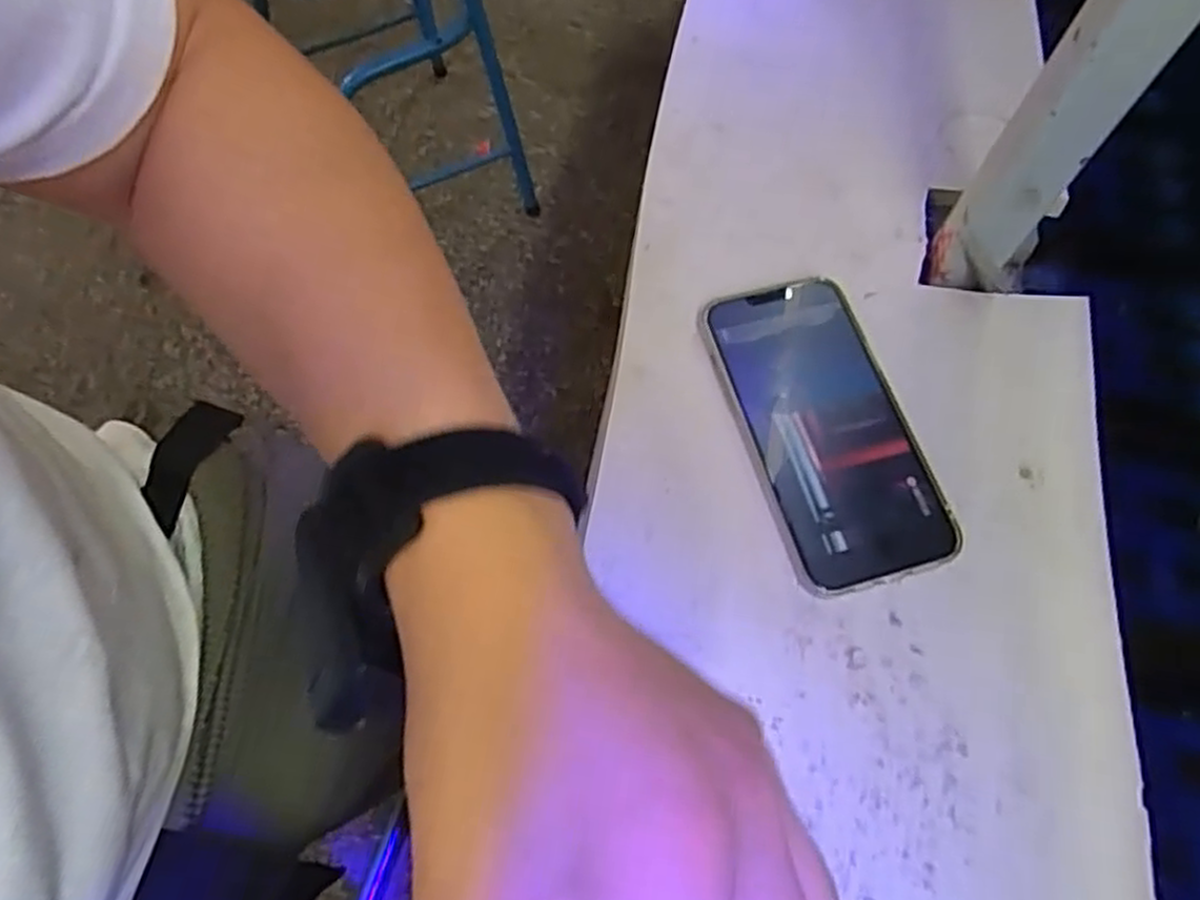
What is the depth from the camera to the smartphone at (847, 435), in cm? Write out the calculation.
Edge pixels: (769, 288), (888, 580)
True span across the view ≈ 16.0 cm
Span in pixels = √((888 - 769)² + (580 - 288)²) = 315 px
Focal length ≈ 800 px
Distance from the camera = focal length · true span / span in pixels = 800 · 16.0 / 315 = 40.6 cm
